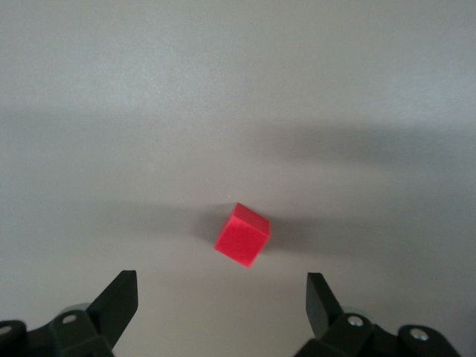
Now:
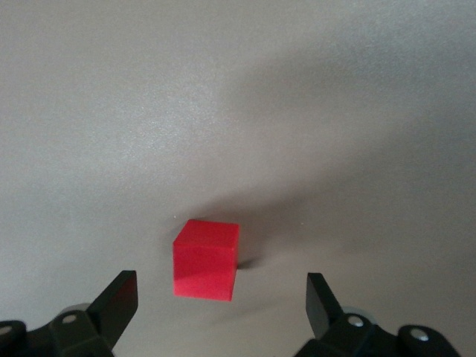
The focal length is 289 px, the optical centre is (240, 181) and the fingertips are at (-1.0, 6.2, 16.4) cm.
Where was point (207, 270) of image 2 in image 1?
[245, 242]
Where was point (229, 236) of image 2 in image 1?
[263, 227]
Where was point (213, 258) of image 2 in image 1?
[252, 236]
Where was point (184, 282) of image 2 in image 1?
[224, 243]
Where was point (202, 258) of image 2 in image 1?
[245, 233]
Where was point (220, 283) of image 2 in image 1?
[250, 254]
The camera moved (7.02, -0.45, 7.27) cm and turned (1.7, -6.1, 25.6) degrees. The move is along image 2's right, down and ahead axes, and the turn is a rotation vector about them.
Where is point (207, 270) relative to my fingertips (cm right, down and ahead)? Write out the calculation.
Match in image 1: (245, 242)
Lens distortion: small
Without the rotation = (245, 242) rotated by (-1.7, 6.1, -25.6) degrees = (303, 236)
Parallax in x = 303 - 207 = 96 px
Pixels from centre = 303 - 240 = 63 px
Depth = (focal length * move right - pixels from centre * move ahead) / parallax = (289 * 7.02 - 63 * 7.27) / 96 = (2028.78 - 458.01) / 96 = 1570.77 / 96 = 16.4 cm
Right of the camera = (x - centre x) * depth / focal length = (207 - 240) * 16.4 / 289 = -1.9 cm
Down from the camera = (y - centre y) * depth / focal length = (270 - 181) * 16.4 / 289 = 5.1 cm
Offset = (right, down, depth) - fingertips = (-1.9, 5.1, 16.4) - (-1.0, 6.2, 16.4) = (-0.9, -1.1, 0.0) cm
If I closed now, would that point be between the fingertips? maybe
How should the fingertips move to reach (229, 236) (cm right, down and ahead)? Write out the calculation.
Match in image 1: (263, 227)
Lens distortion: small
Without the rotation = (263, 227) rotated by (-1.7, 6.1, -25.6) degrees = (314, 215)
Parallax in x = 314 - 229 = 85 px
Pixels from centre = 314 - 240 = 74 px
Depth = (focal length * move right - pixels from centre * move ahead) / parallax = (289 * 7.02 - 74 * 7.27) / 85 = (2028.78 - 537.98) / 85 = 1490.8 / 85 = 17.5 cm
Right of the camera = (x - centre x) * depth / focal length = (229 - 240) * 17.5 / 289 = -0.7 cm
Down from the camera = (y - centre y) * depth / focal length = (236 - 181) * 17.5 / 289 = 3.3 cm
Offset = (right, down, depth) - fingertips = (-0.7, 3.3, 17.5) - (-1.0, 6.2, 16.4) = (0.3, -2.9, 1.1) cm
If I closed now, would that point be between the fingertips? no
